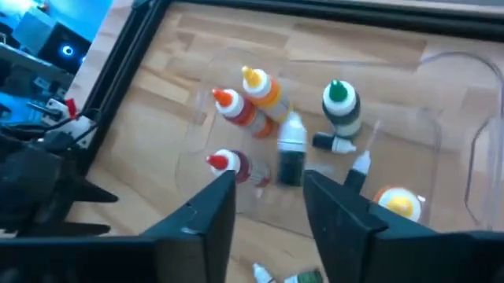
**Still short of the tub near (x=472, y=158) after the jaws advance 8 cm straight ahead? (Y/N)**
Y.

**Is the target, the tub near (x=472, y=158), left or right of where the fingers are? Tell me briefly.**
The tub near (x=472, y=158) lies to the gripper's right.

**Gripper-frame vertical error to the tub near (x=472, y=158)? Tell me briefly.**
The gripper should go 5.0 cm down.

